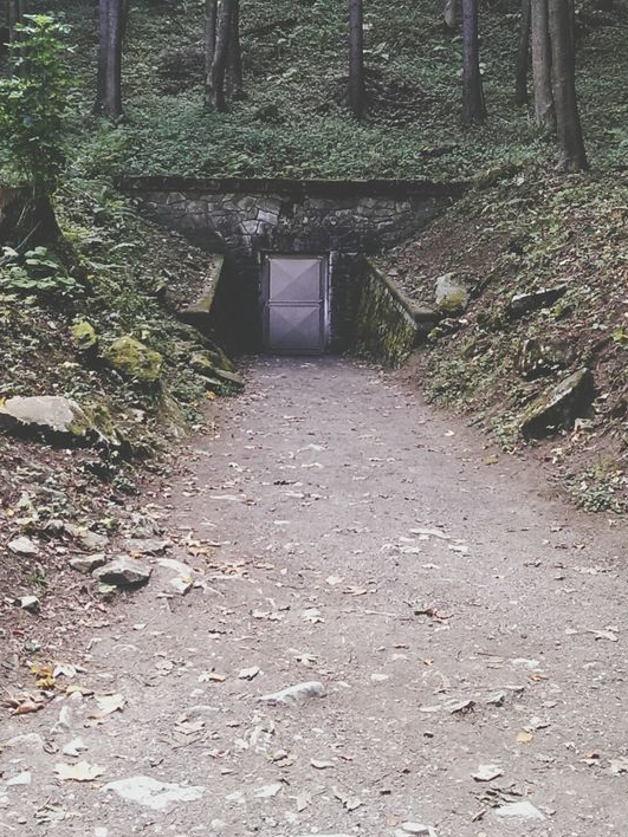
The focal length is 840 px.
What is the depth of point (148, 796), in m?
2.584
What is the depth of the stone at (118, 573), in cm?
411.7
